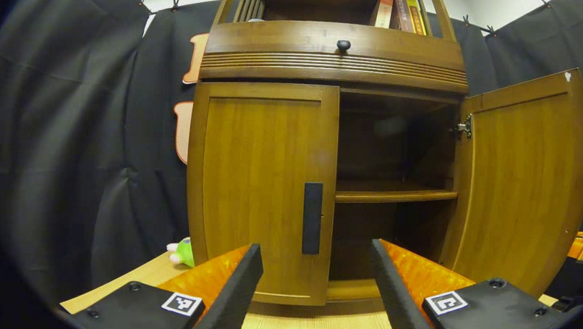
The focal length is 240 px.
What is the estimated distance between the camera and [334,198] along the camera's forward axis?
41.3 centimetres

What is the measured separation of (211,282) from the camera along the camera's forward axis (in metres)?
0.100

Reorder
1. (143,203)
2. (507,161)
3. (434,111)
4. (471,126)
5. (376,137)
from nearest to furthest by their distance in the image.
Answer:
(507,161)
(471,126)
(434,111)
(376,137)
(143,203)

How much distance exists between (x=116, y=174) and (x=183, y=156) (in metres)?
0.357

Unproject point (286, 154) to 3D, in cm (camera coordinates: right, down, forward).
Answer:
(-1.0, -2.0, 41.8)

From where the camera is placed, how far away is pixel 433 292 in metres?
0.076

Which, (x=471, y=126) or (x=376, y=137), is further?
(x=376, y=137)

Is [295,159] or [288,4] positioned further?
[288,4]

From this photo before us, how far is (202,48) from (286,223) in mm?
976

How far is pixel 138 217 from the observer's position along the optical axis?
91.7cm

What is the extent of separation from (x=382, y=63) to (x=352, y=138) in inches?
15.70

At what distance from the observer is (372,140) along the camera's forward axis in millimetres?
758

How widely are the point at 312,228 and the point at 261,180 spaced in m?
0.135

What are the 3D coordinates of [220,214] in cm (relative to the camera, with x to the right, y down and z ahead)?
(-14.1, 11.3, 43.5)

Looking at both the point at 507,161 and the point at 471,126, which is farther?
the point at 471,126

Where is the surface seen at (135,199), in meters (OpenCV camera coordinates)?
(-0.749, 0.211, 0.919)

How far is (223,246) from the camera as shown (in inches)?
17.41

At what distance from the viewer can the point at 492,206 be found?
28.6cm

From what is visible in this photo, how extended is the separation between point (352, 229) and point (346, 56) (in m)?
0.670

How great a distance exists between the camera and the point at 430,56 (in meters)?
0.370

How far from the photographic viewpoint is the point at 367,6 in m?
0.690

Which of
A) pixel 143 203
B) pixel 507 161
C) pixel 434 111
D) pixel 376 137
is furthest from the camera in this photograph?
pixel 143 203

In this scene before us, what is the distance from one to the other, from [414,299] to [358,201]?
0.348m
